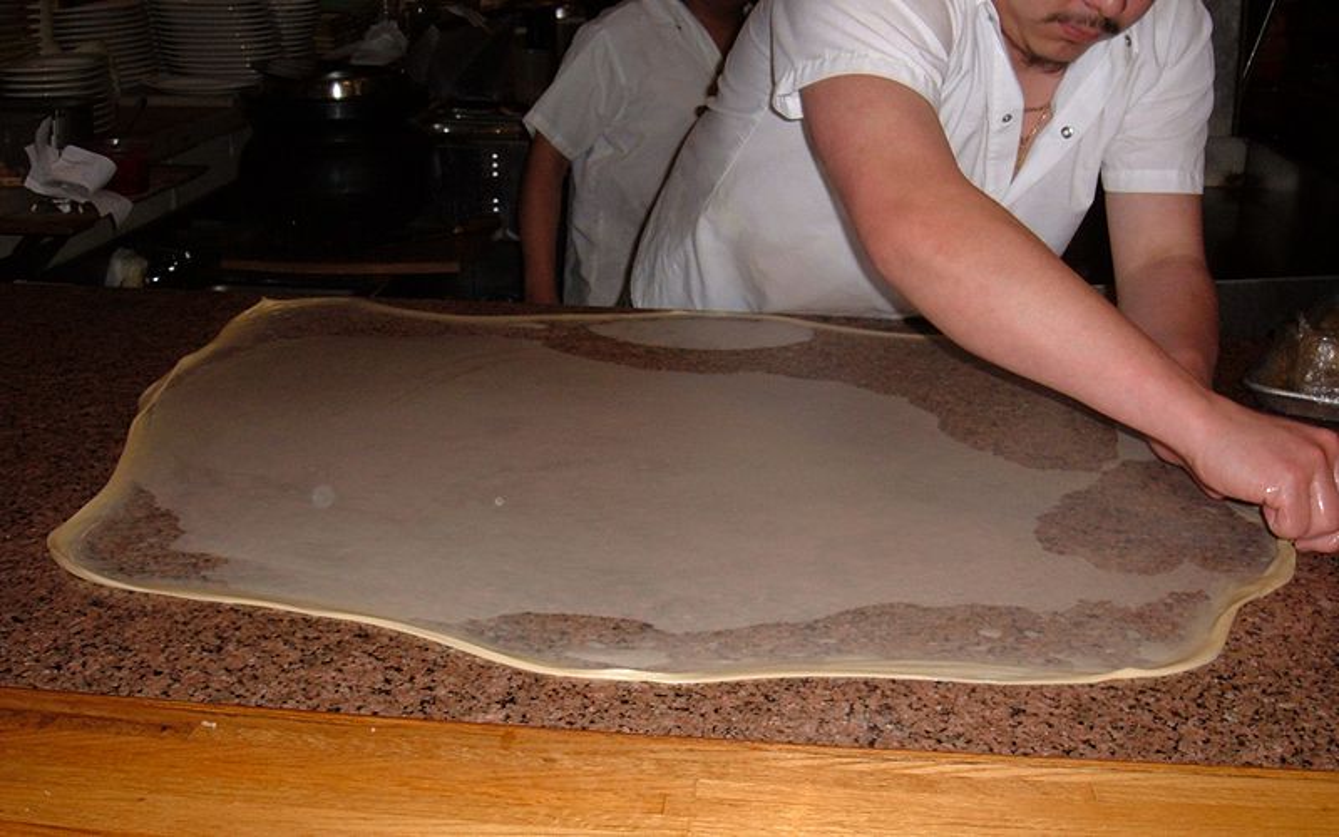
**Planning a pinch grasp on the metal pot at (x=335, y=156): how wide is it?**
0.30 m

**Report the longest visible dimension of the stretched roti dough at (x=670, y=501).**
1.12 m

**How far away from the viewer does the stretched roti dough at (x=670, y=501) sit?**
2.00 m

